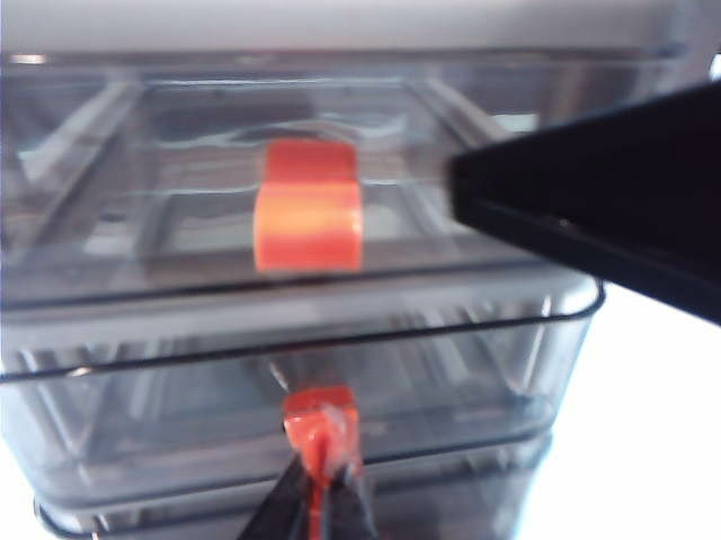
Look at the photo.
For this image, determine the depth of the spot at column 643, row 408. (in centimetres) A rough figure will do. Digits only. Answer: 21
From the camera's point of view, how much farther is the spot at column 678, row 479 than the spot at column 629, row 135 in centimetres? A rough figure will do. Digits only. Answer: 11
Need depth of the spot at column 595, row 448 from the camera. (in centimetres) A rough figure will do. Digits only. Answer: 19
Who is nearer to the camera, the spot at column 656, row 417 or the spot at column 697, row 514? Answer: spot at column 697, row 514
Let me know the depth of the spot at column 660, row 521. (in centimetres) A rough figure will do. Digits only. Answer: 17
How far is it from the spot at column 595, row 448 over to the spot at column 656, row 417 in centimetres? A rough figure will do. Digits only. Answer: 3
